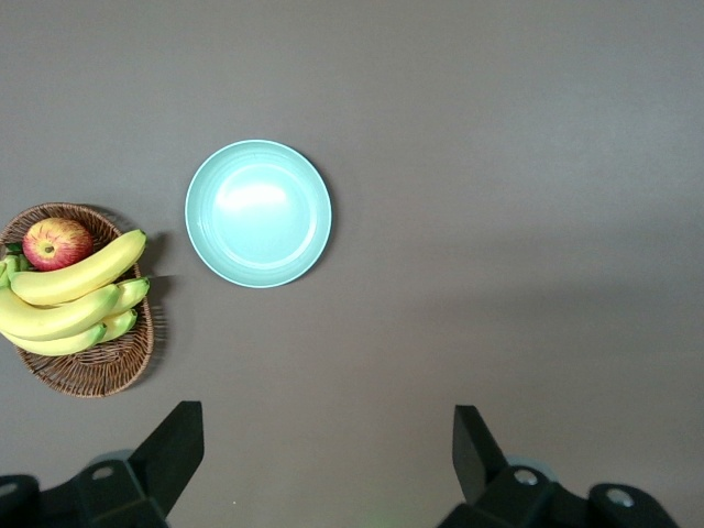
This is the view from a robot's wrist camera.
Q: Of two statements, 'the brown wicker basket located at (96,373) is left of the centre' and 'the brown wicker basket located at (96,373) is right of the centre', which is false, the second or the first?
A: The second
Q: Gust hitting the brown wicker basket located at (96,373) on its outward-facing side: would it move left or right in the photo?
A: Right
